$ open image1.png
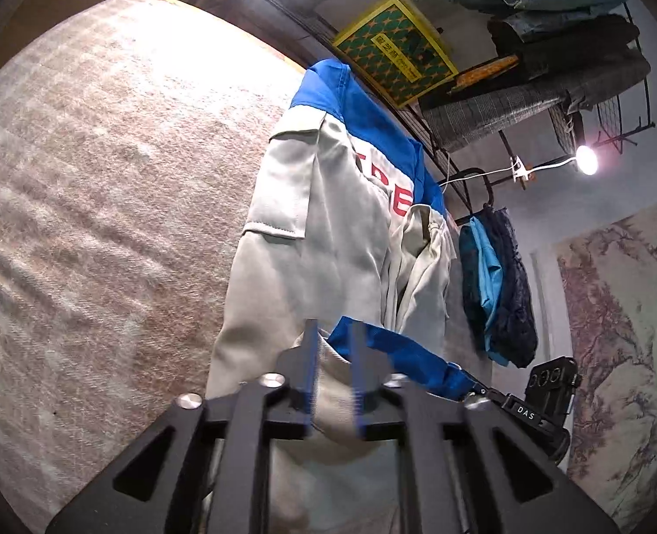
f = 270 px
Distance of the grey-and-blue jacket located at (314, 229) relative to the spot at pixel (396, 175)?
21.7 cm

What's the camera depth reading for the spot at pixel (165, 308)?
15.1 cm

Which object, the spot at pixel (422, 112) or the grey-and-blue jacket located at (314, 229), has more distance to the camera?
the spot at pixel (422, 112)

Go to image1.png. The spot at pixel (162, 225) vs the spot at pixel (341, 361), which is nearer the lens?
the spot at pixel (341, 361)

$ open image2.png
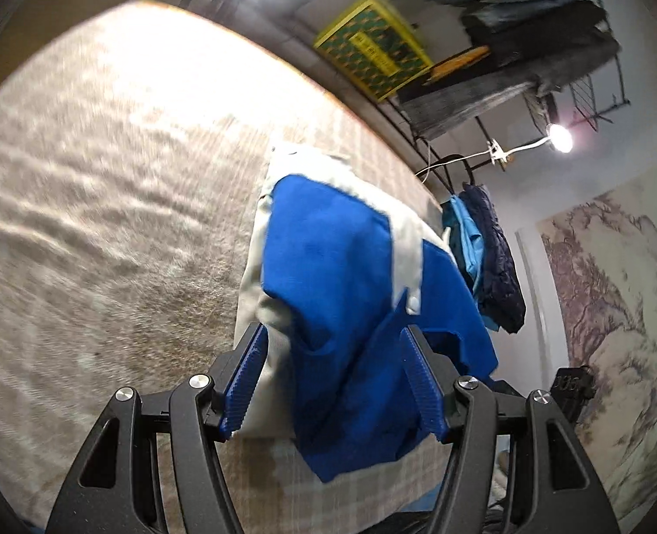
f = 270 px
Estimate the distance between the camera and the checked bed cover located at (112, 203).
14.7 cm

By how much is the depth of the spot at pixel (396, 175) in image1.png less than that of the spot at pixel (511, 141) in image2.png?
95.5 cm

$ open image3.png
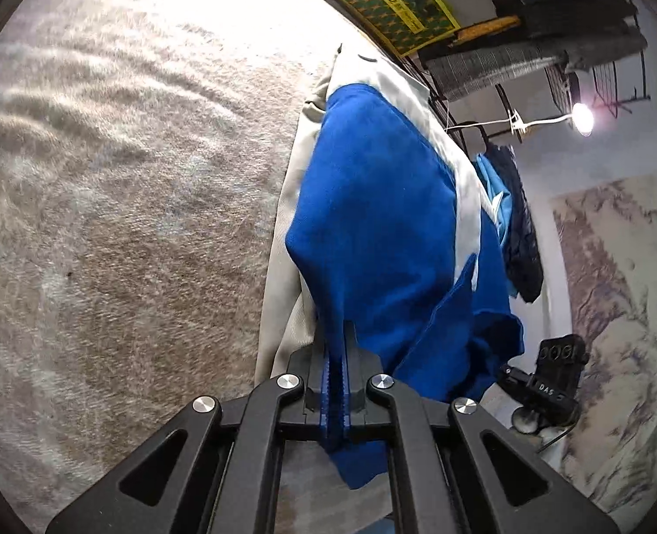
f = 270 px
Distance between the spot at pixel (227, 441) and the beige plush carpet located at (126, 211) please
10.5 cm

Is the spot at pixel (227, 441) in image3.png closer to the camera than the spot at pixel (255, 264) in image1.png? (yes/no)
yes

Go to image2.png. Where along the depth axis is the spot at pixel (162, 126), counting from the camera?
18.8 cm

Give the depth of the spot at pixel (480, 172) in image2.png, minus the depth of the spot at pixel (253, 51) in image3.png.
141.7 cm

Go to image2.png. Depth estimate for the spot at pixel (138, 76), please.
17.0 cm

